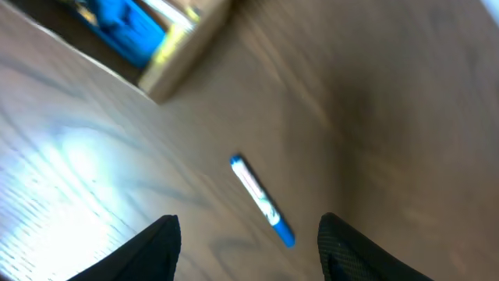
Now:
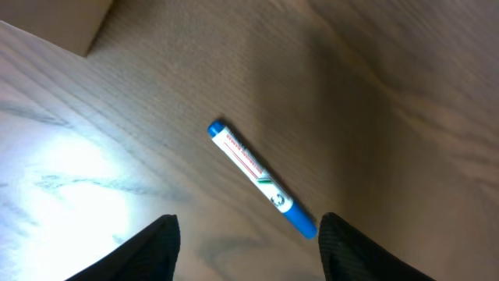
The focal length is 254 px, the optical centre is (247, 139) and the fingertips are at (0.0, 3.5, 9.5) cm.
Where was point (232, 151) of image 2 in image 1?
[243, 176]
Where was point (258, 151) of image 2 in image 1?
[260, 179]
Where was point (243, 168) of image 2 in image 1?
[249, 189]
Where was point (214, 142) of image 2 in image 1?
[232, 168]
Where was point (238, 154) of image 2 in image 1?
[247, 179]
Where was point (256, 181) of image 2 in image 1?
[257, 200]
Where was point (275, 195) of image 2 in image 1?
[269, 212]
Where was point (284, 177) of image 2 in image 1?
[276, 200]
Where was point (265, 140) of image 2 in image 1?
[267, 173]
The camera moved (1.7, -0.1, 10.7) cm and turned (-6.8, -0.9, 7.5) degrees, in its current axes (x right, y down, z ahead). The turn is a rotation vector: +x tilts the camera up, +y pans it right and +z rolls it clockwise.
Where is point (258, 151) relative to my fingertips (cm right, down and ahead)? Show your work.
Match in image 1: (260, 179)
Lens distortion: small
Corrected for the turn = (260, 179) rotated by (6.8, 0.9, -7.5) degrees = (267, 146)
Shift in x = 267 - 258 = 9 px, too small to triangulate
Estimated depth: about 22.9 cm
Right of the camera = (x - centre x) * depth / focal length = (258 - 247) * 22.9 / 254 = 1.0 cm
Down from the camera = (y - centre y) * depth / focal length = (151 - 139) * 22.9 / 254 = 1.1 cm
Offset = (right, down, depth) - fingertips = (1.0, 1.1, 22.9) - (0.0, 3.5, 9.5) = (1.0, -2.4, 13.4) cm
Between the fingers? no
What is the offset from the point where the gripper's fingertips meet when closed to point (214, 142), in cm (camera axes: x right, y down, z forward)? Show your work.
Match in image 1: (232, 168)
Lens distortion: small
Corrected for the turn = (232, 168) rotated by (6.8, 0.9, -7.5) degrees = (238, 139)
Shift in x = 238 - 214 = 24 px
Pixels from centre = 238 - 247 = -9 px
Depth = (focal length * move right - pixels from centre * move ahead) / shift = (254 * 1.7 - (-9) * 10.7) / 24 = (431.8 - (-96.3)) / 24 = 528.1 / 24 = 22.0 cm
Right of the camera = (x - centre x) * depth / focal length = (214 - 247) * 22.0 / 254 = -2.9 cm
Down from the camera = (y - centre y) * depth / focal length = (142 - 139) * 22.0 / 254 = 0.3 cm
Offset = (right, down, depth) - fingertips = (-2.9, 0.3, 22.0) - (0.0, 3.5, 9.5) = (-2.9, -3.2, 12.5) cm
Between the fingers? no
